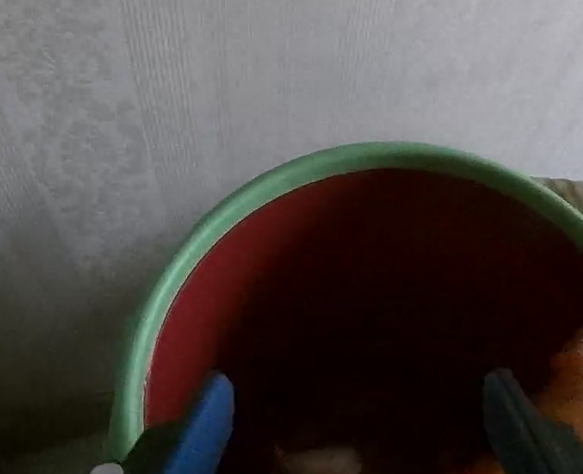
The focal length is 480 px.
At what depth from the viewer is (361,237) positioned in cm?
27.1

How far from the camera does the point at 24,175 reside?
0.285 m

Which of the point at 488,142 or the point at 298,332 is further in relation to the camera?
the point at 488,142

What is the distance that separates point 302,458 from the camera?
0.283m

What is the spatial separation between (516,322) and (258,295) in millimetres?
153

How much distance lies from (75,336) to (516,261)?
0.404 meters

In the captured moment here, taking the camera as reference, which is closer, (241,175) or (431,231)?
(431,231)

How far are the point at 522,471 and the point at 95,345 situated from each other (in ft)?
1.514

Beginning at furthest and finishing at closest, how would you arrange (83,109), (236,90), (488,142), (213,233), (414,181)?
(488,142)
(236,90)
(83,109)
(414,181)
(213,233)

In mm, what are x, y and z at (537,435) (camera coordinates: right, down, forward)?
(48, 39, 79)

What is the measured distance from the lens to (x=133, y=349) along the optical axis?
0.182 meters

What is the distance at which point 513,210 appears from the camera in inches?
8.95

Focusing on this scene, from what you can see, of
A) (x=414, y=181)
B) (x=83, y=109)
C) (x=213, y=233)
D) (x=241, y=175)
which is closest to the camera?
(x=213, y=233)

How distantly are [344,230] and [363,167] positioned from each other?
4.3cm

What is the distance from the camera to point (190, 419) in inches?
3.82

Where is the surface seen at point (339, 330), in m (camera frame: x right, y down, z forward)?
(0.032, 0.065, 0.325)

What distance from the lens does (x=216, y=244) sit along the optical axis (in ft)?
0.729

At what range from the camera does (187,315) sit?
22.0cm

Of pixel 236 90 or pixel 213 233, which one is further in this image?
pixel 236 90

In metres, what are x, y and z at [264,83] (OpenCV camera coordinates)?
(-0.020, -0.102, 0.306)

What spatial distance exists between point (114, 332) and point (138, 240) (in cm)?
13.8

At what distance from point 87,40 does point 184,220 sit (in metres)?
0.176

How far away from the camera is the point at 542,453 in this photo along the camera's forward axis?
0.243 feet
